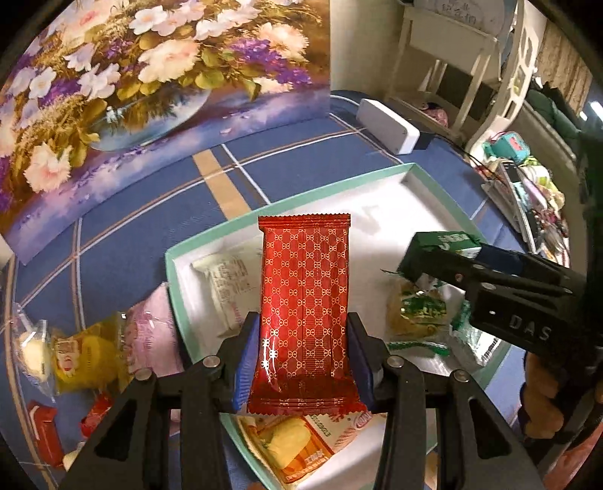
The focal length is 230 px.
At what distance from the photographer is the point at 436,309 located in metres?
0.160

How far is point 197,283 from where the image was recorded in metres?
0.180

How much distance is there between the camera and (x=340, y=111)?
0.361 metres

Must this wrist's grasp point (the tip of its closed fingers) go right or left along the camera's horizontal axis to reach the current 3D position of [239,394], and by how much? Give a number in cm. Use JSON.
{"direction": "left", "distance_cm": 2.2}

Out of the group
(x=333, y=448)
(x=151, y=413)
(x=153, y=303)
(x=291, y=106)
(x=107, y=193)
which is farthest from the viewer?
(x=291, y=106)

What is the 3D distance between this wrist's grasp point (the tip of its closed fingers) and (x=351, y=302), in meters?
0.068

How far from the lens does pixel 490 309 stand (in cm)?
7.1

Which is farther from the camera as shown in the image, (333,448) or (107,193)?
(107,193)

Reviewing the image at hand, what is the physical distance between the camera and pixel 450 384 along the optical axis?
61 millimetres

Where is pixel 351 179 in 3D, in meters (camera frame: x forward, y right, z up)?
(0.219, 0.051, 0.080)

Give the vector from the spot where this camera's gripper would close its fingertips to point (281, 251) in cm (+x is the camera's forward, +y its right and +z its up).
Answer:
(0.3, -1.1, 3.9)

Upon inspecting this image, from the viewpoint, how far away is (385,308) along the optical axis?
184 millimetres

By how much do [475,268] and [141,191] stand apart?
34.2 centimetres

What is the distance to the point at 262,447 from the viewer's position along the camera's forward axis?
100mm

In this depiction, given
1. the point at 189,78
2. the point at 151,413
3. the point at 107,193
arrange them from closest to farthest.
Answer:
the point at 151,413 → the point at 189,78 → the point at 107,193

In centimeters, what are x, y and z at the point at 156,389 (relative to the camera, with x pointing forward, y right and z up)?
(6.0, -5.1, -4.6)

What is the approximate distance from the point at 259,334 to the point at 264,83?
318mm

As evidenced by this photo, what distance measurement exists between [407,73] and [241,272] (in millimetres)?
750

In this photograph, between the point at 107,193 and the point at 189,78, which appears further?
the point at 107,193

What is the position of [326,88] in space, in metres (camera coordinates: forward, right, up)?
(0.305, 0.042, 0.282)

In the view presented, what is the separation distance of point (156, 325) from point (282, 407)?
95mm

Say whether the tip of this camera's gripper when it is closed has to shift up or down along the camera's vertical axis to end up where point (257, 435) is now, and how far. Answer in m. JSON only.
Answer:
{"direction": "down", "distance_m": 0.070}

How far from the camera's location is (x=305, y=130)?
31.5cm

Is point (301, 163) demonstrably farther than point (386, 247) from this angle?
Yes

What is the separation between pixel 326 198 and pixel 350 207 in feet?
0.106

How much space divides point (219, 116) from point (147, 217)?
0.163 meters

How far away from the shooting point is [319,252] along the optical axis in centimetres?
13.3
